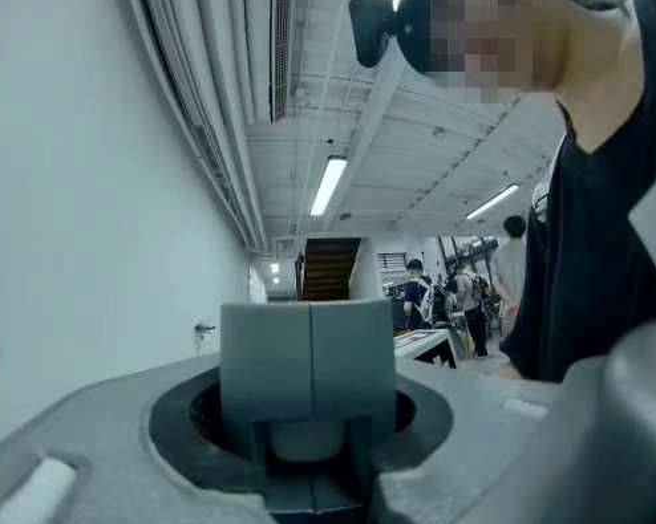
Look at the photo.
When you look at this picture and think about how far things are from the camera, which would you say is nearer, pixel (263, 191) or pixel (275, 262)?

Pixel (263, 191).

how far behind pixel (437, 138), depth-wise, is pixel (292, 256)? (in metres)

2.09 m.

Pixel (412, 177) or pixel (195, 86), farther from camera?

Pixel (412, 177).

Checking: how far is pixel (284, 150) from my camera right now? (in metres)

2.00 m.

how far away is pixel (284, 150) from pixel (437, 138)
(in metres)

1.80 m.

